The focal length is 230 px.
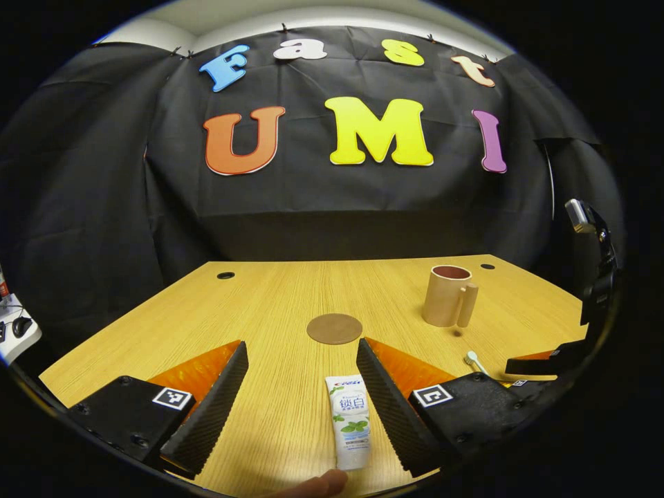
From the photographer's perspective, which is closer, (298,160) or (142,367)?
(142,367)

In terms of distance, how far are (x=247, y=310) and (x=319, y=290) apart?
162 millimetres

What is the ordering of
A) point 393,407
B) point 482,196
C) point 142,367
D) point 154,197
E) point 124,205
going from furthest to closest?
point 482,196
point 154,197
point 124,205
point 142,367
point 393,407

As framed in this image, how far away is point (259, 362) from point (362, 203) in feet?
1.789

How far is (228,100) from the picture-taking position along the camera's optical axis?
0.547 metres

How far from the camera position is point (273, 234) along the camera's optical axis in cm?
64.5

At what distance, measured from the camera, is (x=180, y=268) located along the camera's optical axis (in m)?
0.605

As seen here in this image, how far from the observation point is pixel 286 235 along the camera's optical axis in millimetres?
650

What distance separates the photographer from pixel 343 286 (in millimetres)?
486

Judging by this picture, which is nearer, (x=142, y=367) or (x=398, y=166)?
(x=142, y=367)

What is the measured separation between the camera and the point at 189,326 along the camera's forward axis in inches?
11.43

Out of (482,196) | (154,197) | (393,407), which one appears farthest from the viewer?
(482,196)

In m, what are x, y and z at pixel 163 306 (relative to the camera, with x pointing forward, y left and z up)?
(0.337, 0.336, -0.133)

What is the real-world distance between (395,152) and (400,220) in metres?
0.247

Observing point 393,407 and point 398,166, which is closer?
point 393,407

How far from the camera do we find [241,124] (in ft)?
1.868

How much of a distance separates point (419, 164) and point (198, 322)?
2.450 ft

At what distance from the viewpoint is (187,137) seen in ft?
1.752

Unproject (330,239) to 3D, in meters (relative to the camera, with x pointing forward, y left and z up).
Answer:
(0.663, 0.003, 0.032)

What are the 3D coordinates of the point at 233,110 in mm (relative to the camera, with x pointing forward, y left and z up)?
(557, 314, 544)

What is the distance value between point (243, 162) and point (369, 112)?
44.8 centimetres

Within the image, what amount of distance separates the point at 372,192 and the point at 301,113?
1.226 ft

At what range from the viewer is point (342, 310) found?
15.06 inches
